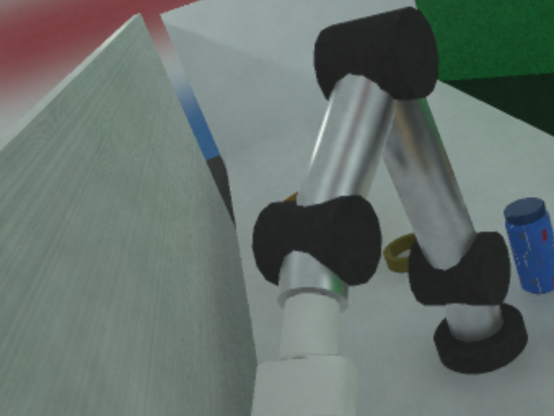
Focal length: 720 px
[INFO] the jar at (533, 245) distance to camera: 93.4 cm
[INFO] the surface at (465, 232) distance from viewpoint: 81.7 cm
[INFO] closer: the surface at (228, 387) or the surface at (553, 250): the surface at (553, 250)
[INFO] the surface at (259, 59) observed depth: 222.2 cm
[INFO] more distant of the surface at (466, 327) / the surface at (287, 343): the surface at (466, 327)
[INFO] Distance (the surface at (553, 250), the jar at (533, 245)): 3.4 cm
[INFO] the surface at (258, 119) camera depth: 227.9 cm
